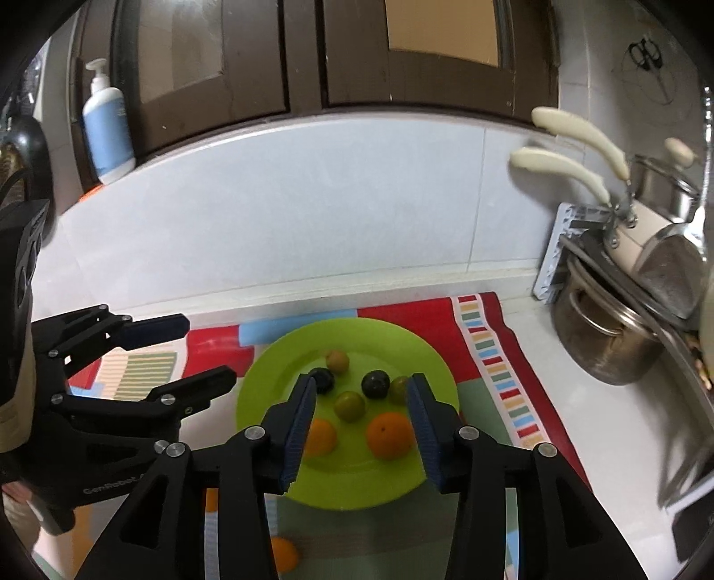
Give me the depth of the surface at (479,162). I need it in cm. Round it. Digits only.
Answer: 26
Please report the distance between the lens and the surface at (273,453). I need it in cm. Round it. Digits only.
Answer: 7
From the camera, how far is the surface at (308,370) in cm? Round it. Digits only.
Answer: 29
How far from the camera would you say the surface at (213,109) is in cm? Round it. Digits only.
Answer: 23
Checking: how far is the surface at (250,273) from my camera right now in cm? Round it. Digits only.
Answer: 32
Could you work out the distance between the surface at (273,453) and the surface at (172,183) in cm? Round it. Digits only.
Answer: 30
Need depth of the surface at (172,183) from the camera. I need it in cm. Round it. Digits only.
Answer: 23
